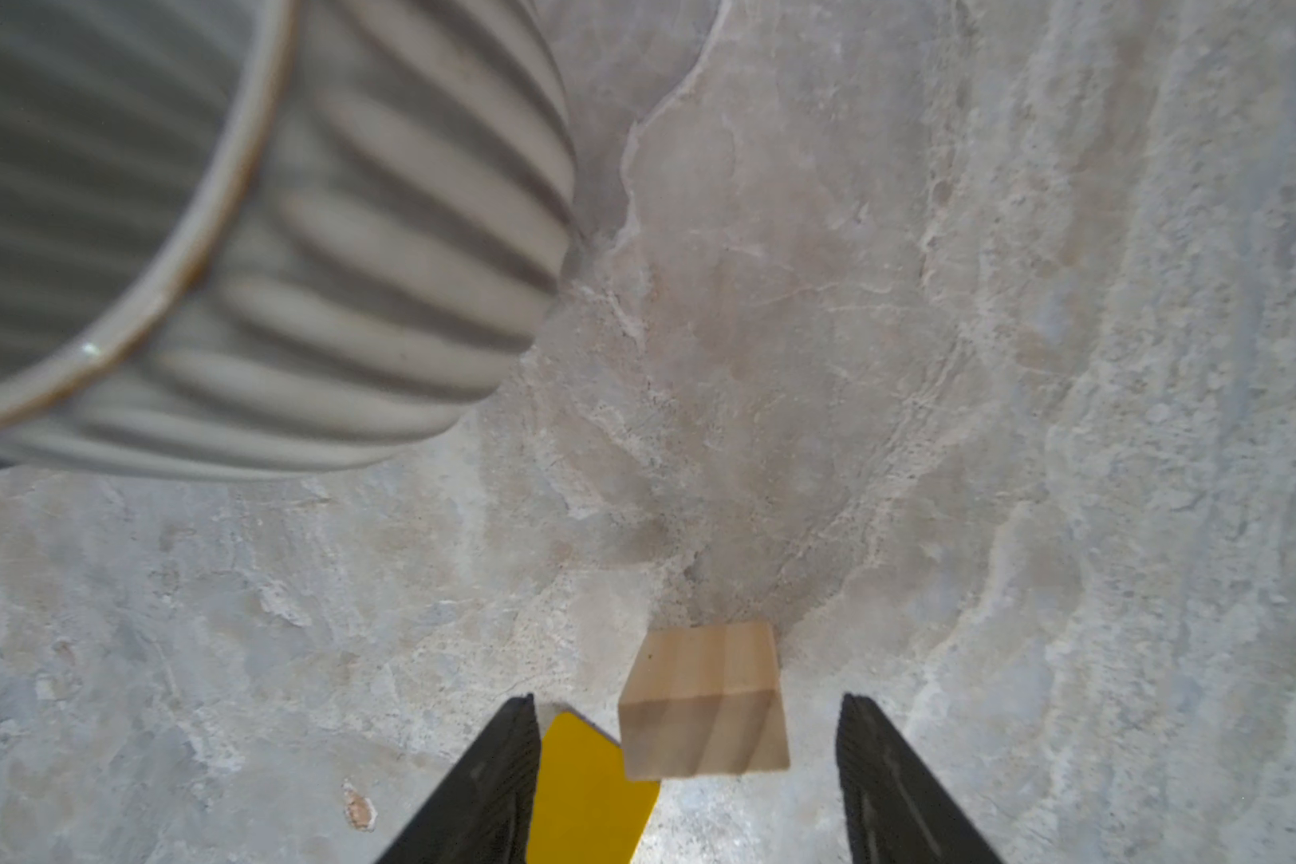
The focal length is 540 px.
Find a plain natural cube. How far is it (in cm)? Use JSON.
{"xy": [704, 703], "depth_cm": 9.6}
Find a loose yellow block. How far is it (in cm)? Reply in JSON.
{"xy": [588, 793], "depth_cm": 12.1}
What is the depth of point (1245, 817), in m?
0.11
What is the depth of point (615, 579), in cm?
12.7
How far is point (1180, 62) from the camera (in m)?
0.11
